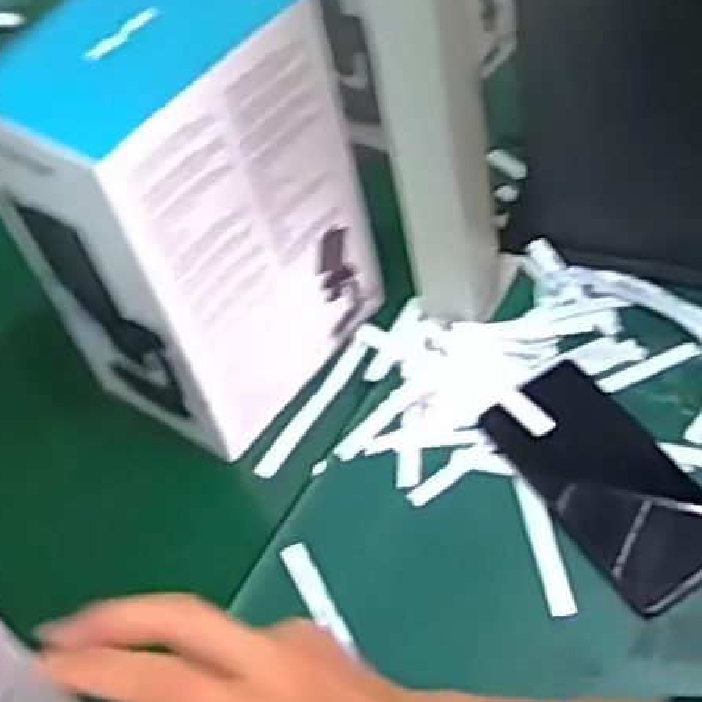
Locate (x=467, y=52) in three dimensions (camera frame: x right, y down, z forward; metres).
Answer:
(0.059, -0.147, 0.548)

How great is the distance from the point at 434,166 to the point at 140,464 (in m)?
0.291

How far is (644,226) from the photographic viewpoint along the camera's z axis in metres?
0.709

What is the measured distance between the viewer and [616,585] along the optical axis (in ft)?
1.860

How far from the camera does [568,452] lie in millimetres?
624

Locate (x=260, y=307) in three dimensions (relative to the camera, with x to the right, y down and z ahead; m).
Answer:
(-0.050, -0.024, 0.632)

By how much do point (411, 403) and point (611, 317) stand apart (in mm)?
141

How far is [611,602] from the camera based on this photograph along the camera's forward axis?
1.842 ft

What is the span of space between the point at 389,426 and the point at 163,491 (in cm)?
17.5

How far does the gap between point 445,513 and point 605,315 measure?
171 mm

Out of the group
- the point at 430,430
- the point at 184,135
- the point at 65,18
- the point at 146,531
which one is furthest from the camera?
the point at 146,531

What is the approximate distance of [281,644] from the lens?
1.481 feet

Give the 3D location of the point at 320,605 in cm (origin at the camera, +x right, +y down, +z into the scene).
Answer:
(-1.6, 13.9, 59.6)

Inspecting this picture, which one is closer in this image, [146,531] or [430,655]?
[430,655]

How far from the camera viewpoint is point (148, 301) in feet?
1.883

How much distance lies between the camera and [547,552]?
591 mm

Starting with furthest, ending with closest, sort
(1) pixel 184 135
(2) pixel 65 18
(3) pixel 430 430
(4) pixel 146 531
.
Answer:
1. (4) pixel 146 531
2. (3) pixel 430 430
3. (2) pixel 65 18
4. (1) pixel 184 135

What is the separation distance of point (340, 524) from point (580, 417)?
15.4 cm

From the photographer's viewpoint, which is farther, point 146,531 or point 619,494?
point 146,531

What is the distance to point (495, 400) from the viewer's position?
0.652 metres

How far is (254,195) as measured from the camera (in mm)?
596

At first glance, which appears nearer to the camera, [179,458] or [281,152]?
[281,152]

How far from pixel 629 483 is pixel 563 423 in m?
0.056
